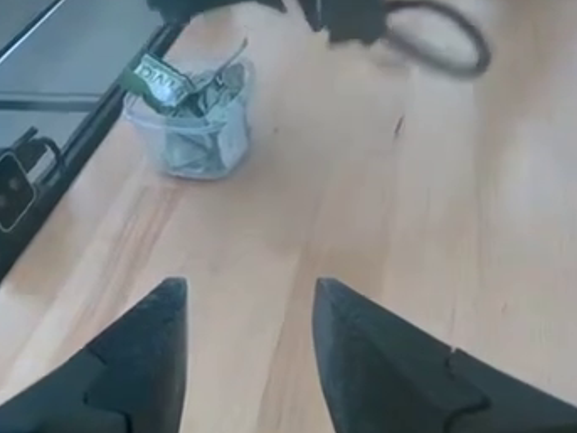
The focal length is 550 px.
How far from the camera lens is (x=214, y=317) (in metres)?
0.301

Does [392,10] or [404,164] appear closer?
[404,164]

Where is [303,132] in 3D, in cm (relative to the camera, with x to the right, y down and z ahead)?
(1.0, -6.4, 42.0)

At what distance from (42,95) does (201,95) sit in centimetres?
201.8

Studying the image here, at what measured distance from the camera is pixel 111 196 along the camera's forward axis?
386mm

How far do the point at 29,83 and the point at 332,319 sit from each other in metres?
2.438

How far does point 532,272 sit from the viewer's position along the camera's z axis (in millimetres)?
310

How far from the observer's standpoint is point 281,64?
0.498 metres

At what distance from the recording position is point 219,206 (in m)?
0.367

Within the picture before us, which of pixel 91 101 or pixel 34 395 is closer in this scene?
pixel 34 395

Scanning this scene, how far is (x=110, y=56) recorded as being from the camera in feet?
7.497

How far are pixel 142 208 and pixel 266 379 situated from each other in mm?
162

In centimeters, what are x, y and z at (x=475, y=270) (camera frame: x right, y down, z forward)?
(9.9, 2.9, 31.4)

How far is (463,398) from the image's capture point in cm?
6.5

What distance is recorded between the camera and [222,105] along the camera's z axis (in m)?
0.361

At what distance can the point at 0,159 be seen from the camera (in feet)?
1.109

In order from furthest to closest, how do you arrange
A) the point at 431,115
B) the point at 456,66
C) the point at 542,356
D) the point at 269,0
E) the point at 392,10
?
the point at 392,10, the point at 456,66, the point at 431,115, the point at 269,0, the point at 542,356

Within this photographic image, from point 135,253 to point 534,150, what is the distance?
10.51 inches

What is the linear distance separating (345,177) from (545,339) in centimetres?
15.4

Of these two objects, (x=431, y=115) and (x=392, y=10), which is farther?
(x=392, y=10)

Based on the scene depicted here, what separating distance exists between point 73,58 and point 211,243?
2287mm

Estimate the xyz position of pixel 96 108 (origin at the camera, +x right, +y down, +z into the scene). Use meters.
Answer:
(-0.175, -0.098, 0.476)

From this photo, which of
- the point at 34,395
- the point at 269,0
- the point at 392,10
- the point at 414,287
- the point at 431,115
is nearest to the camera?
the point at 34,395
